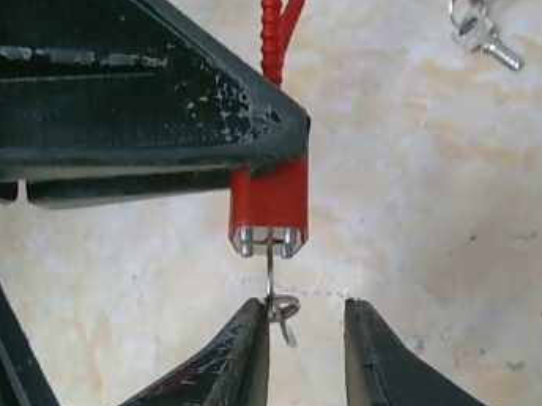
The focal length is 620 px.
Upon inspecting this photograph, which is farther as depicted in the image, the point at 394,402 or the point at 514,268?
the point at 514,268

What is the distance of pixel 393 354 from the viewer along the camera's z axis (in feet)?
0.337

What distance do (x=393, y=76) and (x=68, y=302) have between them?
0.231 metres

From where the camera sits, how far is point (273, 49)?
0.153 m

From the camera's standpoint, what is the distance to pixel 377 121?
0.310 m

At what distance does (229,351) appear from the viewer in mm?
106

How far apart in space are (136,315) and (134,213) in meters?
0.065

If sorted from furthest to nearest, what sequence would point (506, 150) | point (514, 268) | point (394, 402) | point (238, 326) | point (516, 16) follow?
point (516, 16)
point (506, 150)
point (514, 268)
point (238, 326)
point (394, 402)

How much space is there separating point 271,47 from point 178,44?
0.024 metres

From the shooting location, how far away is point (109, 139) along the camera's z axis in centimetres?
13.8

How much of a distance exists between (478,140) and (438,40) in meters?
0.064

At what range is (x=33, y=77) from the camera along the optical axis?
0.452 ft

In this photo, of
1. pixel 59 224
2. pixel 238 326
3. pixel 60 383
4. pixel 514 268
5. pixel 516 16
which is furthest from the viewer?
pixel 59 224

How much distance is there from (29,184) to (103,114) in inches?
2.03

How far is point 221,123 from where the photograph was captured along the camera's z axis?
139 millimetres

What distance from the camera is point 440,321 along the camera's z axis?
255 millimetres

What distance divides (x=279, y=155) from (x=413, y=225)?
0.154 meters

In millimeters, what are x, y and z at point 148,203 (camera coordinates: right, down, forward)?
(-72, 1, 375)

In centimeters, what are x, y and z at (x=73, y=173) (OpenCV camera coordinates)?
(-4.2, -0.6, 13.7)

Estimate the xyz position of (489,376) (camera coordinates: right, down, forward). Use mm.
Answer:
(87, 69, 236)

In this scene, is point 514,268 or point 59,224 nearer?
point 514,268

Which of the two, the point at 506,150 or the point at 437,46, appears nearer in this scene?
the point at 506,150

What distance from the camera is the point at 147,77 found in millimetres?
140
